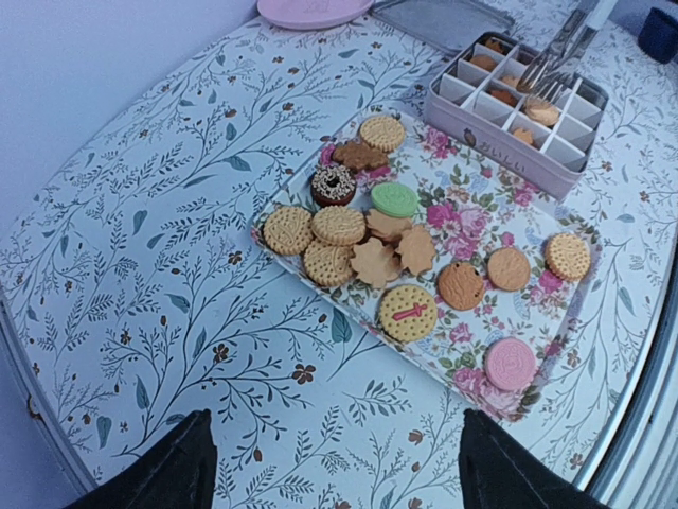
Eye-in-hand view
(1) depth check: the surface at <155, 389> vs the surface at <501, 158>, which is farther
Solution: surface at <501, 158>
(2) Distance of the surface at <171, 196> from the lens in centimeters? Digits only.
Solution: 37.2
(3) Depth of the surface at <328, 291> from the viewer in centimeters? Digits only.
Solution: 30.7
